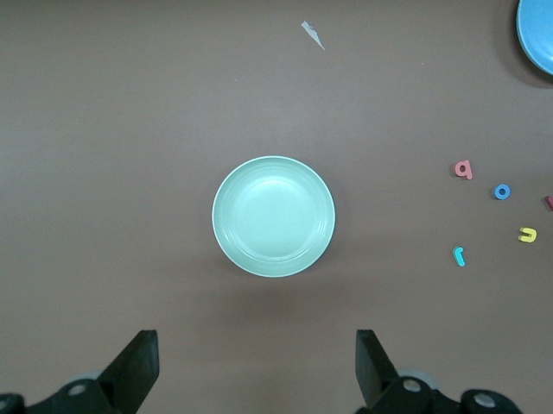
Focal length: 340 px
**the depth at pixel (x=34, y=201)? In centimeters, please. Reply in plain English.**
It's roughly 56.3 cm from the lens.

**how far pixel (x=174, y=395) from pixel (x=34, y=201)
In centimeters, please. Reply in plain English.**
Somewhere around 41.8 cm.

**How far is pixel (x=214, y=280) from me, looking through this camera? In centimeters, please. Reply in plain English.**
57.5 cm, roughly.

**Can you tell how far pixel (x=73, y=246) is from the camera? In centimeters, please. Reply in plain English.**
Around 57.1 cm.

